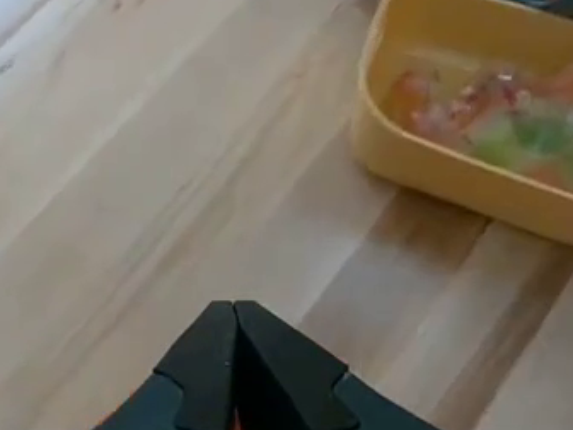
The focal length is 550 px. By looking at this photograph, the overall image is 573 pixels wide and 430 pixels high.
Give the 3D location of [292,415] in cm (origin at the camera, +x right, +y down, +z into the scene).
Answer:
(0.1, 2.5, 6.8)

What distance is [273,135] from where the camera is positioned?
29.7 centimetres

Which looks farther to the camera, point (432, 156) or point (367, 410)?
point (432, 156)

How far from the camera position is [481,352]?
0.274m

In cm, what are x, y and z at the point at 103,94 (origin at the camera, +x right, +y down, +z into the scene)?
(-10.0, -6.6, 29.1)

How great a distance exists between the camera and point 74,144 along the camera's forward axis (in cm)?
27.9

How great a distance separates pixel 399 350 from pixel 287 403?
209mm

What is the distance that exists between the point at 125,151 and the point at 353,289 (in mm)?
135

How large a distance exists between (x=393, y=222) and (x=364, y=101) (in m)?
0.065

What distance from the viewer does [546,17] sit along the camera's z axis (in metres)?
0.313

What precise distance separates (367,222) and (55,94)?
0.179m

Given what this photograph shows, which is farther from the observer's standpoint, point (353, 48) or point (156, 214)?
point (353, 48)

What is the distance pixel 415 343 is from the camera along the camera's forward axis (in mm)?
270

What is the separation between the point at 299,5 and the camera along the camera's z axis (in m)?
0.327

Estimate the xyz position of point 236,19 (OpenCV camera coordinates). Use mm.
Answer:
(-29, -111, 318)

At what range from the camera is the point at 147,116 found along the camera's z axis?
0.953ft

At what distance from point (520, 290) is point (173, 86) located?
204mm

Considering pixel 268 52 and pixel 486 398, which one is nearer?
pixel 486 398

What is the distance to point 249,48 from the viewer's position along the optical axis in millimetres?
313

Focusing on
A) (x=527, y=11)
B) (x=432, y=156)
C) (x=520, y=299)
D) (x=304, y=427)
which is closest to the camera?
(x=304, y=427)

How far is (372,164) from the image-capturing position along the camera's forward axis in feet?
0.934

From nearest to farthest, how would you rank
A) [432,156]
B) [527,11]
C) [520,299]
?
[432,156] < [520,299] < [527,11]

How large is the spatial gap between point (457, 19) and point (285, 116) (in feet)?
0.354
